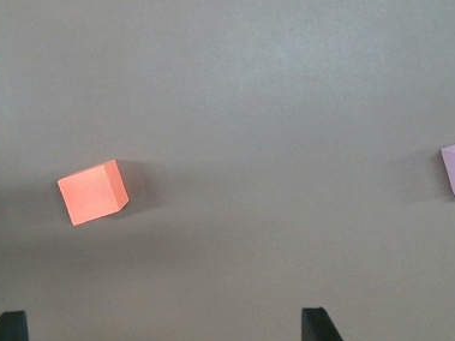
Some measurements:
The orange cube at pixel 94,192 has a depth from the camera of 22.1 inches.
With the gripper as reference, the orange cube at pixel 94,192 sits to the left.
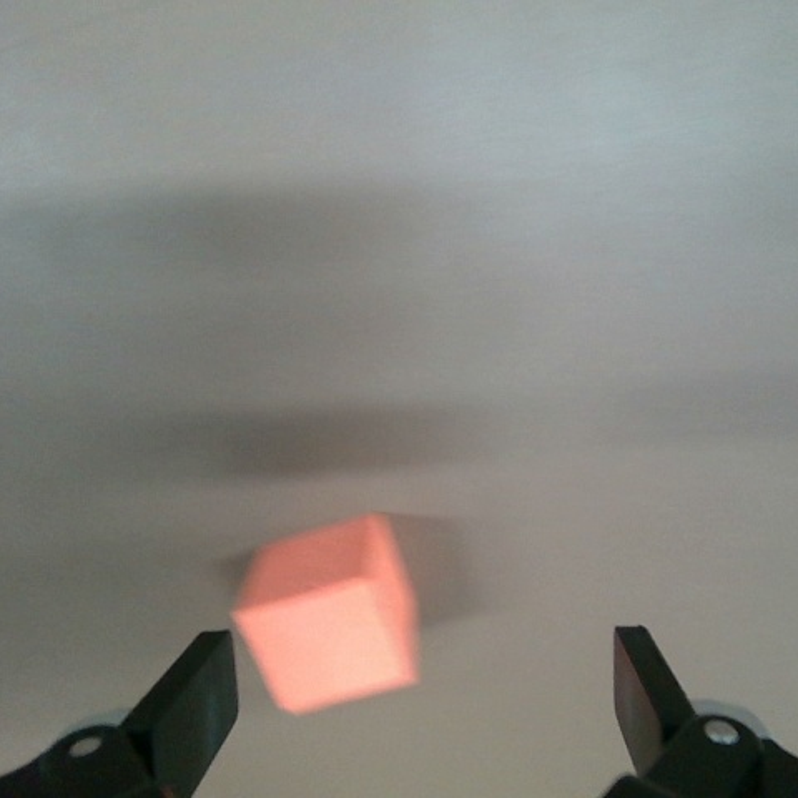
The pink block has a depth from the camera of 11.0 inches.
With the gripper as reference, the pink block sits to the left.
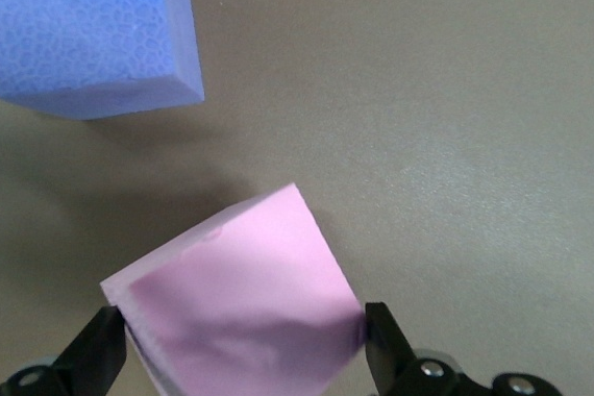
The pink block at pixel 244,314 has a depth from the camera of 5.0 inches.
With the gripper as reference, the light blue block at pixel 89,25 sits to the left.
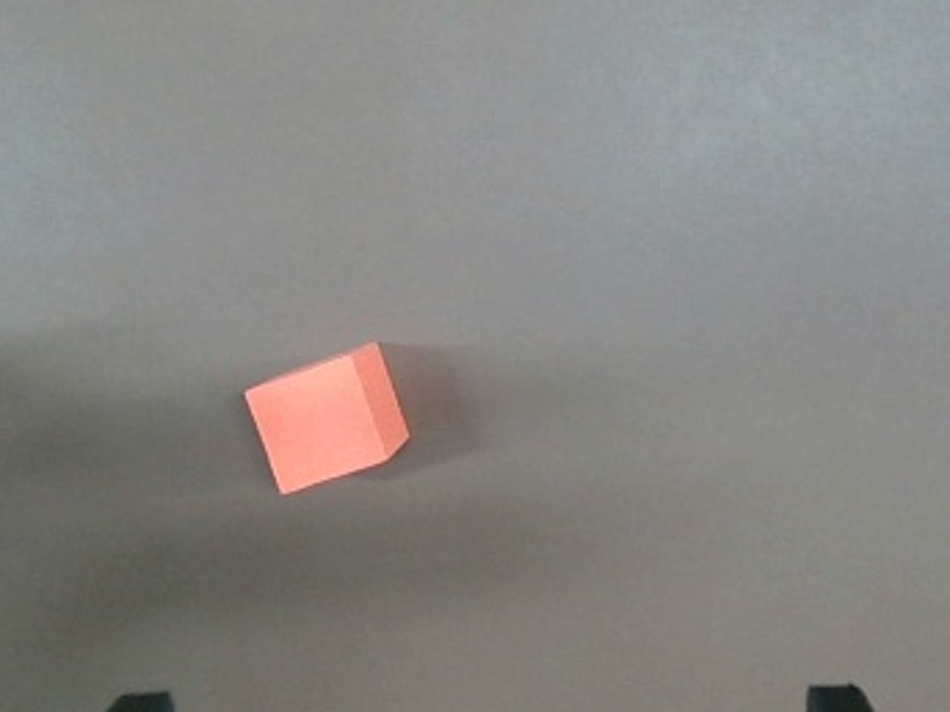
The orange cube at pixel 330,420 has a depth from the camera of 22.1 inches.
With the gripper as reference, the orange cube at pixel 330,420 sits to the left.
